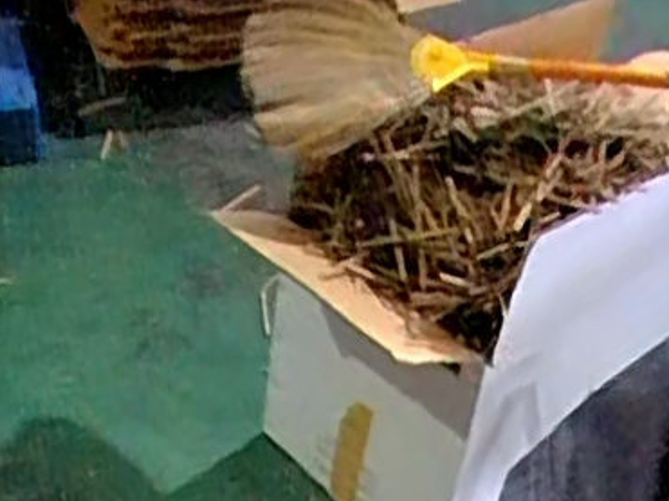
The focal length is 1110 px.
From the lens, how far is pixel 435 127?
1.58 metres

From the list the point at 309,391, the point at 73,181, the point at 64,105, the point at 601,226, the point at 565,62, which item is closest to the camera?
the point at 601,226

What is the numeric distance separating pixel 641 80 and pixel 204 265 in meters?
0.84

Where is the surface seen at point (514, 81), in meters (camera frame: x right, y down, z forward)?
(0.276, -0.258, 1.719)

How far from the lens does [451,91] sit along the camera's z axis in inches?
64.67

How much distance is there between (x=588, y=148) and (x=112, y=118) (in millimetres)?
1448

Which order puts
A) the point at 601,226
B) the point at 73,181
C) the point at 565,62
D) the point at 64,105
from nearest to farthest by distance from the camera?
the point at 601,226 → the point at 565,62 → the point at 73,181 → the point at 64,105

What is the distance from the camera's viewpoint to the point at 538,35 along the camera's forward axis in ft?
6.22

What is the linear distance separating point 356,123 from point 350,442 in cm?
48.5

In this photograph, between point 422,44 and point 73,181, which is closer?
point 422,44

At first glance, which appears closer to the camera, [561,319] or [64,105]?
[561,319]

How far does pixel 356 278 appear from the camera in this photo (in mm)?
1425

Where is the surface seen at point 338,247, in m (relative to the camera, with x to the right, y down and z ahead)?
(0.005, -0.004, 1.464)

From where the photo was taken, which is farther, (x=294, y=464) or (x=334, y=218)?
(x=294, y=464)

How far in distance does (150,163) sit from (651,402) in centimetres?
199.1

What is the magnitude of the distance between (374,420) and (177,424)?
42.1cm

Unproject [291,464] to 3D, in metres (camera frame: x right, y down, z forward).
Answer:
(-0.067, 0.333, 1.723)

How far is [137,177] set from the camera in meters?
2.25

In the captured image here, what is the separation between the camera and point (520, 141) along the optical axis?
1554 millimetres

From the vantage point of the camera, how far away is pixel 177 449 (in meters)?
1.89

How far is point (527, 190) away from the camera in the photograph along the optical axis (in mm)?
1476

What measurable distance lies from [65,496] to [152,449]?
16.6 cm

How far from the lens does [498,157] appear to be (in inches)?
60.14
